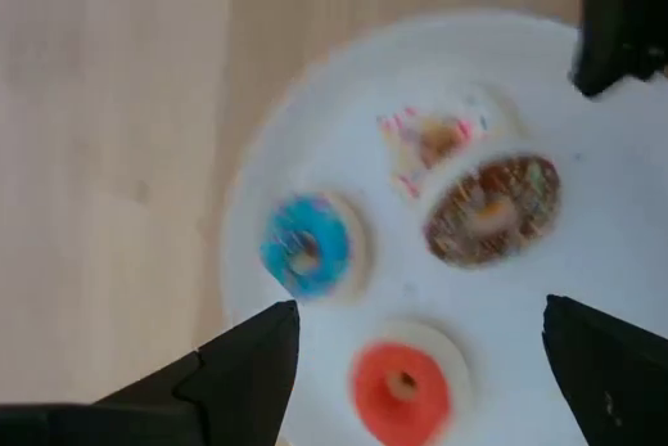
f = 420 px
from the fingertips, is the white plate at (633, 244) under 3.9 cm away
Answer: No.
